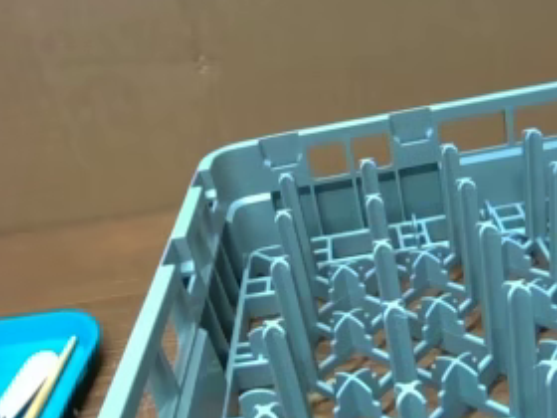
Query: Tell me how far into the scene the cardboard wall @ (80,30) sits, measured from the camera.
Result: ~23 inches.
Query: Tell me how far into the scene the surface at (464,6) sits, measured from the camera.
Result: ~21 inches.
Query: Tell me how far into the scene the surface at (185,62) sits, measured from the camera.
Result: ~23 inches.
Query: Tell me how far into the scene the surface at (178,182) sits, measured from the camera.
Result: ~25 inches.
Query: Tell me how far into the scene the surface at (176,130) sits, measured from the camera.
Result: ~25 inches.
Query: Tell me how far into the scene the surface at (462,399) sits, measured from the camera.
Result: ~13 inches.
